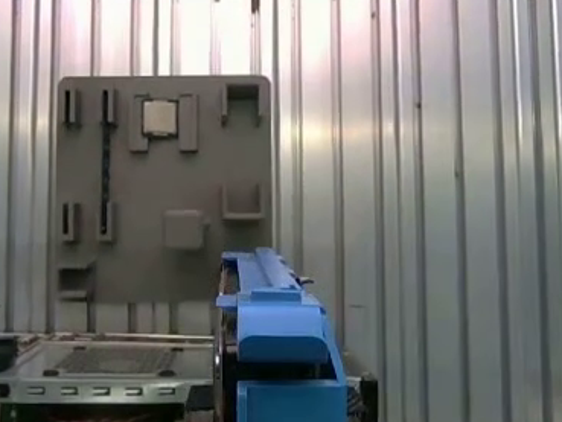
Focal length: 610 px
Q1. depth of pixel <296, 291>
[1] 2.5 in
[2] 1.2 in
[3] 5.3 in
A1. 3

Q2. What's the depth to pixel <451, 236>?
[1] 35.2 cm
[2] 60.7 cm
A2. 2

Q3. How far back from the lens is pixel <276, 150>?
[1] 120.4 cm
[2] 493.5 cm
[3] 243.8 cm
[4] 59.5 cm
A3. 4

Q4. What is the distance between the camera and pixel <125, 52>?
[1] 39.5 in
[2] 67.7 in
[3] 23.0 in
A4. 3

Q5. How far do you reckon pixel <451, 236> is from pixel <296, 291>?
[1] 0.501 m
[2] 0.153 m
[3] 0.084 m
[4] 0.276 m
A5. 1

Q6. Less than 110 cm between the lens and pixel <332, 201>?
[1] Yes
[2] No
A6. 1

